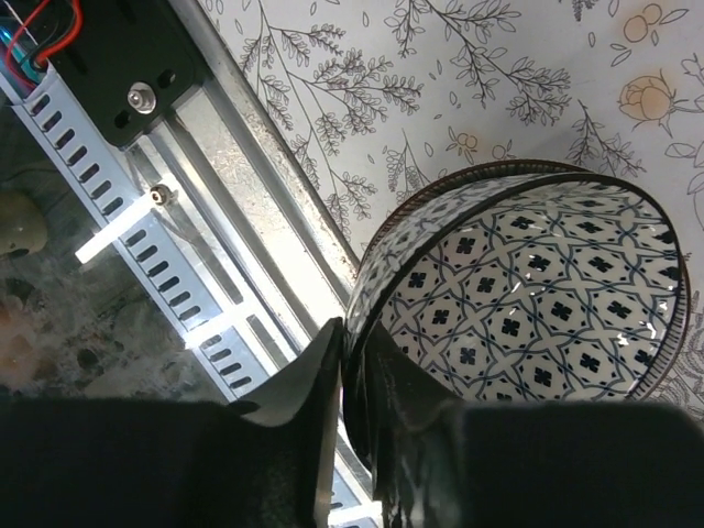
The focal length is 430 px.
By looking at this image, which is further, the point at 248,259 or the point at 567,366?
the point at 248,259

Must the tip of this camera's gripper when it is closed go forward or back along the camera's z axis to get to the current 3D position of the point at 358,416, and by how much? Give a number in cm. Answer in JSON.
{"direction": "back", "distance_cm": 3.1}

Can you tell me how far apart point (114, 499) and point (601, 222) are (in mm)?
146

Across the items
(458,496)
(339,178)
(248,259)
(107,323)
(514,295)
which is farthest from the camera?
(107,323)

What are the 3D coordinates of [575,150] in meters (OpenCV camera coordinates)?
(0.093, -0.050, 0.180)

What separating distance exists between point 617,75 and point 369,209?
0.116 meters

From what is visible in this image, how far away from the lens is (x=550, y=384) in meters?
0.172

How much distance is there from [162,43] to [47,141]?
10.3cm

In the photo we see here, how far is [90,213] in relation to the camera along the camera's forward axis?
0.256m

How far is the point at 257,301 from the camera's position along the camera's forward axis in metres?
0.249

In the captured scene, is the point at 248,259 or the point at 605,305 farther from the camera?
the point at 248,259

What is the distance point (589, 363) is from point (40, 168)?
1.010ft

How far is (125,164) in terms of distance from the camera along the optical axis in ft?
0.780

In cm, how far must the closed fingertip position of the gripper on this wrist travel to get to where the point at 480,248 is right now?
6.1

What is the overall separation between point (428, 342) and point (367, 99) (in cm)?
11.1

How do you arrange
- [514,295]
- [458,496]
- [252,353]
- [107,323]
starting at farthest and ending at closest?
[107,323]
[252,353]
[514,295]
[458,496]

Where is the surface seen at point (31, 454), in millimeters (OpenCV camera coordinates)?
(-24, 14, 32)

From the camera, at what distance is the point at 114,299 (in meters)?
0.276

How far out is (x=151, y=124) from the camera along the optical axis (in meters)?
0.219

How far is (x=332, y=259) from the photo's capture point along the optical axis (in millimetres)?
227

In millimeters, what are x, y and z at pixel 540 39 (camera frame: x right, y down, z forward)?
(73, -91, 169)

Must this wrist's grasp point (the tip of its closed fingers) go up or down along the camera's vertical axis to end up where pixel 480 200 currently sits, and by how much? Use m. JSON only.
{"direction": "up", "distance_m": 0.037}

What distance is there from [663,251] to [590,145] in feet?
0.216

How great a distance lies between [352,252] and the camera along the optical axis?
223mm

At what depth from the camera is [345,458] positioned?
0.901 feet

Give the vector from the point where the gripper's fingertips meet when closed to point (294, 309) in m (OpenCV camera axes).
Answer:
(-0.034, 0.004, 0.095)

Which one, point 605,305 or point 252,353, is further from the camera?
point 252,353
